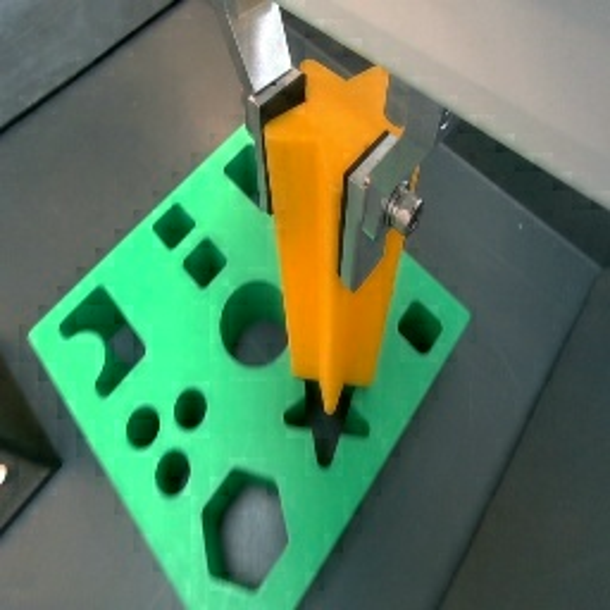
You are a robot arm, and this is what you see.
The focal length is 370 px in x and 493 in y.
(1) Which lies at the greater depth: the spot at column 170, row 22 or the spot at column 534, row 27?
Solution: spot at column 170, row 22
(2) How far is the spot at column 508, row 346 to the spot at column 108, row 115? Report lengths in cm.
Solution: 44.0
(3) For this image, determine the depth of the spot at column 218, row 513. Report lengths in cm.
Solution: 25.1
(4) i need the depth for the spot at column 508, row 346
Report lengths in cm.
Solution: 30.9
(5) I'd like to know which is nearer the camera: the spot at column 360, row 89 or the spot at column 108, row 115.
Solution: spot at column 360, row 89
